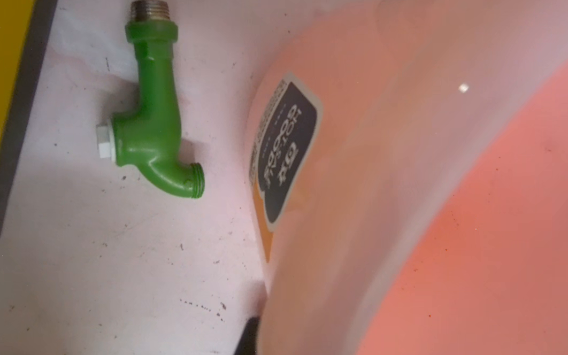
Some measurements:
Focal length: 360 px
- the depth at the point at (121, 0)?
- 19.5 centimetres
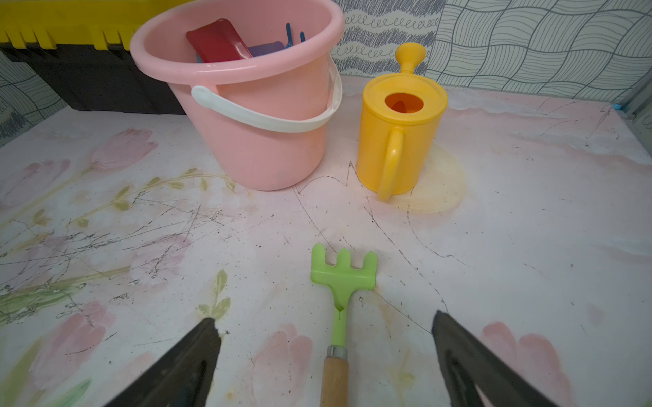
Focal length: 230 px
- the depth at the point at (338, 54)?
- 54.7 centimetres
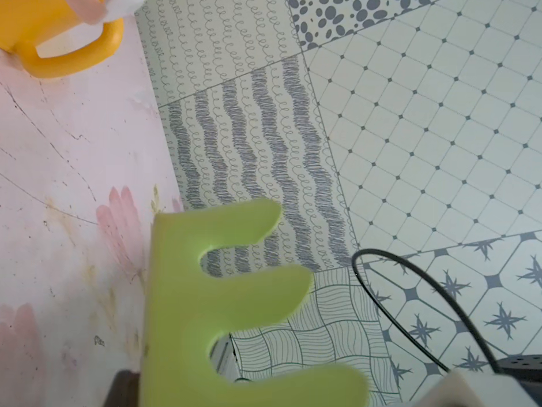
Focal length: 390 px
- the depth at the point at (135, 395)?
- 8.3 centimetres
